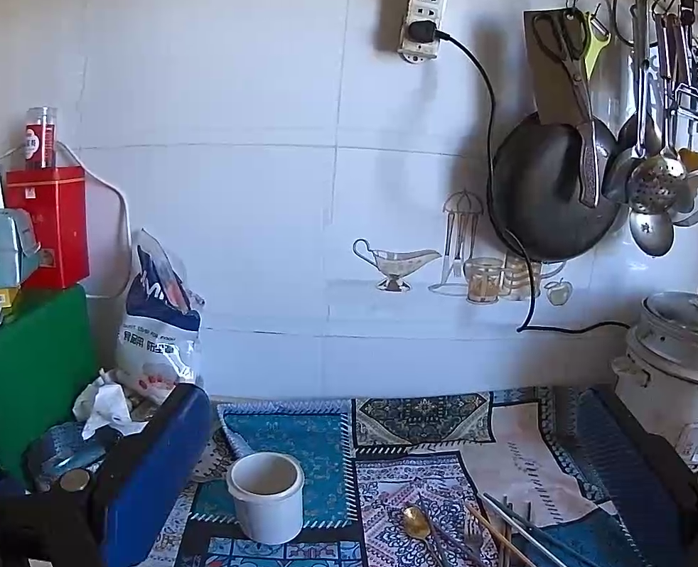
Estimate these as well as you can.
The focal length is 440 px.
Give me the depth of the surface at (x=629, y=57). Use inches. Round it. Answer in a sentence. Relative to the camera, the surface at (x=629, y=57) sits at a depth of 22in.
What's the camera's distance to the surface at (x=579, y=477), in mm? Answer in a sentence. The surface at (x=579, y=477) lies at roughly 585mm from the camera.
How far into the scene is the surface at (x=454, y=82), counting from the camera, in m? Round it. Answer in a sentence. The range from the camera to the surface at (x=454, y=82) is 0.59m.
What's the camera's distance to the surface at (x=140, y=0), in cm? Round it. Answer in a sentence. Along the camera's viewing axis, the surface at (x=140, y=0) is 54cm out.
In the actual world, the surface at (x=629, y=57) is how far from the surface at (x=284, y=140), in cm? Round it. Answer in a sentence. A string stretched from the surface at (x=629, y=57) to the surface at (x=284, y=140) would measure 59cm.
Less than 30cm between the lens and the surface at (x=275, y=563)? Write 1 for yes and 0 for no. 0
